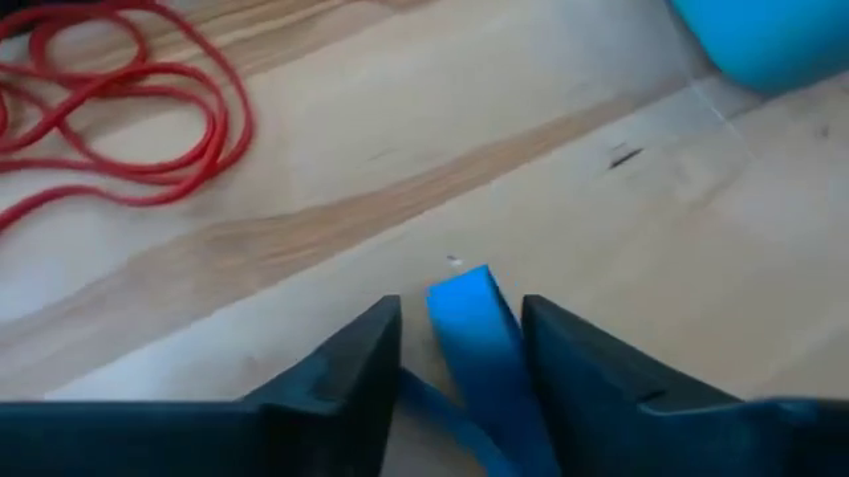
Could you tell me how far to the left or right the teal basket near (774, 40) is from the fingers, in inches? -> right by 3.4
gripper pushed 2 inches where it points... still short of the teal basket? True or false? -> False.
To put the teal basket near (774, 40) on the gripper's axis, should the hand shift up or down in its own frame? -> up
